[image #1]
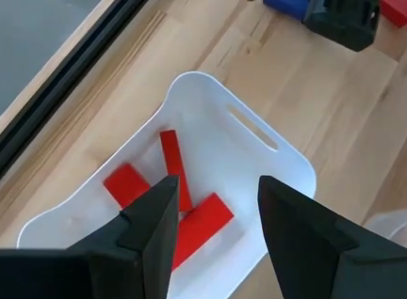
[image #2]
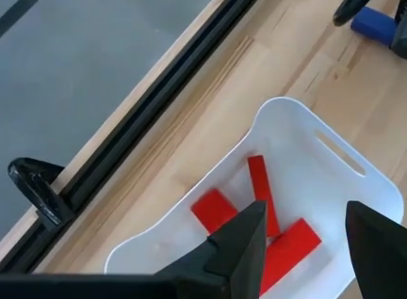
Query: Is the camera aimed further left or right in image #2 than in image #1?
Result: left
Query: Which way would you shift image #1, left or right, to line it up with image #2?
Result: right
